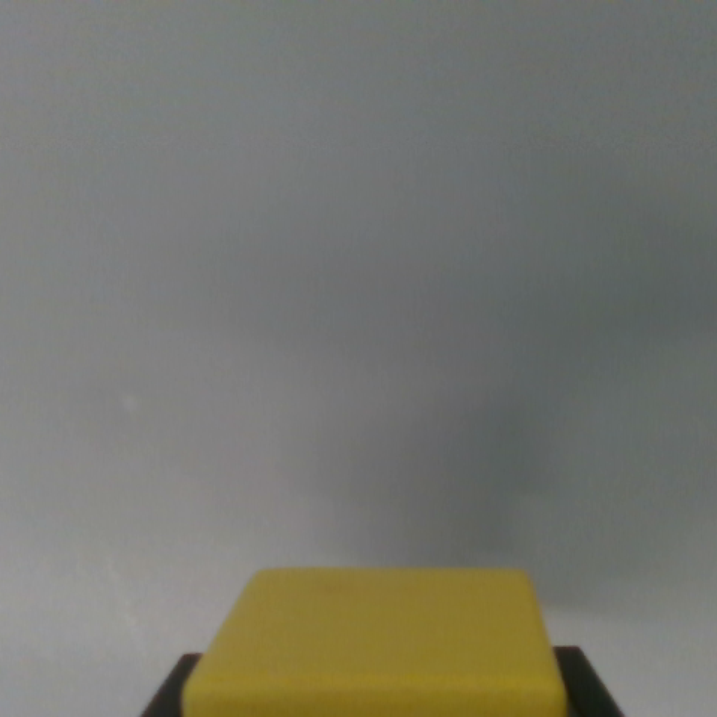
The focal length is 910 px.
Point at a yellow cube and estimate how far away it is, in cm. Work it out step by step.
Position in the image: (315, 641)
Opposite edges: (212, 642), (548, 642)
Span in the image = 548 - 212 = 336 px
Real span ≈ 4.4 cm
Distance = focal length · real span / span in the image = 910 · 4.4 / 336 = 11.9 cm
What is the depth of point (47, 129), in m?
0.18
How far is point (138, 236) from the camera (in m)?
0.18
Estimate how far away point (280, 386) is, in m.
0.18
